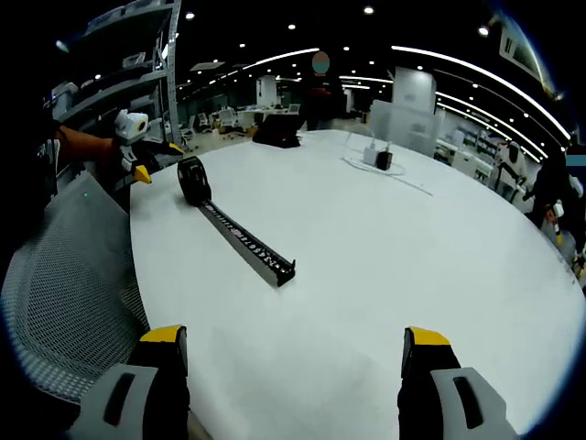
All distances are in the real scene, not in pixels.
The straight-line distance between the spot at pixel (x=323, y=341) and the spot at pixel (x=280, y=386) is 5.3 cm.
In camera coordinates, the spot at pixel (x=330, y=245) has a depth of 23.8 cm.
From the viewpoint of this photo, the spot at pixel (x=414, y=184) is 39.8 cm away.
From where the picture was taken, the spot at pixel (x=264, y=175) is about 40.5 cm away.
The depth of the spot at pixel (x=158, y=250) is 22.7 cm.
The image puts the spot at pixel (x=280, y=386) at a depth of 11.4 cm.
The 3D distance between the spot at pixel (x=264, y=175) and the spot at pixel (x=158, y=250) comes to 26.5 cm.
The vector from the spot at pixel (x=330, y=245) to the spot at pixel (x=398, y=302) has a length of 10.8 cm.
